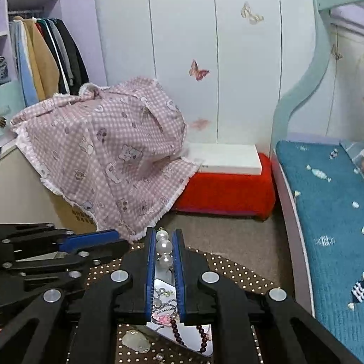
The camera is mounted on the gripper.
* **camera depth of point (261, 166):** 4 feet
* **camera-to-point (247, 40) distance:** 3 feet
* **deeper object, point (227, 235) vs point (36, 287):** point (227, 235)
